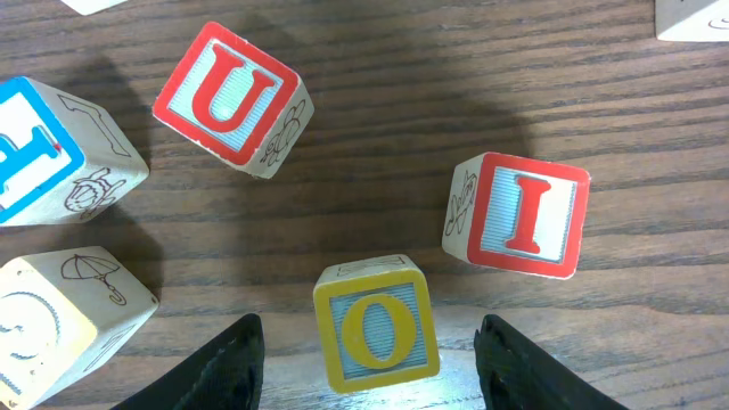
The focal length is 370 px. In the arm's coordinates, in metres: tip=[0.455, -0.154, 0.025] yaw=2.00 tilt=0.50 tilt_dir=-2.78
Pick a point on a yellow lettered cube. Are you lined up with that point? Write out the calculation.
Yellow lettered cube: pixel (370, 290)
Going straight down, the gripper lands at: (363, 335)
Error right in the picture ≈ 0.002 m
Error up in the picture ≈ 0.011 m
Picture right, in the arm's axes = (cos(yaw), sin(yaw)) = (cos(2.00), sin(2.00)) = (-0.416, 0.909)
Picture up, in the arm's axes = (-sin(yaw), cos(yaw)) = (-0.909, -0.416)
Move = error right · picture right + error up · picture up = 0.002 · (-0.416, 0.909) + 0.011 · (-0.909, -0.416) = (-0.011, -0.003) m
Target = tip + move = (0.455, -0.154) + (-0.011, -0.003) = (0.444, -0.157) m
Length of the move = √((-0.011)² + (-0.003)²) = 0.011 m
Lined up (within 0.02 m)? 0.011 < 0.02, so yes
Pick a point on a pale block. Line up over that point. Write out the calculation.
Pale block: pixel (72, 165)
Going straight down, the gripper lands at: (363, 335)
Error right in the picture ≈ -0.076 m
Error up in the picture ≈ 0.043 m
Picture right, in the arm's axes = (cos(yaw), sin(yaw)) = (cos(2.00), sin(2.00)) = (-0.416, 0.909)
Picture up, in the arm's axes = (-sin(yaw), cos(yaw)) = (-0.909, -0.416)
Move = error right · picture right + error up · picture up = -0.076 · (-0.416, 0.909) + 0.043 · (-0.909, -0.416) = (-0.007, -0.087) m
Target = tip + move = (0.455, -0.154) + (-0.007, -0.087) = (0.448, -0.241) m
Length of the move = √((-0.007)² + (-0.087)²) = 0.087 m
Lined up before the move (within 0.02 m)? 0.087 ≥ 0.02, so no
